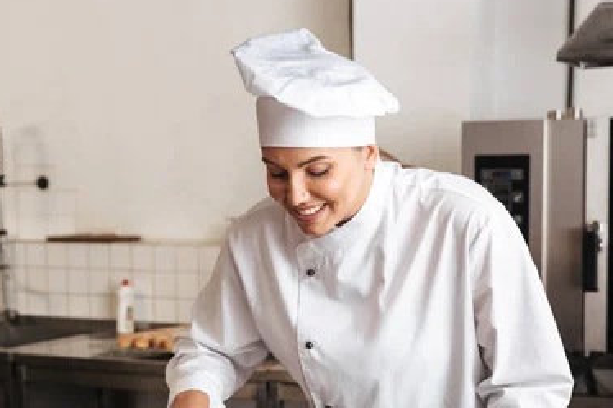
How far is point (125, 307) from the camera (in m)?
4.555
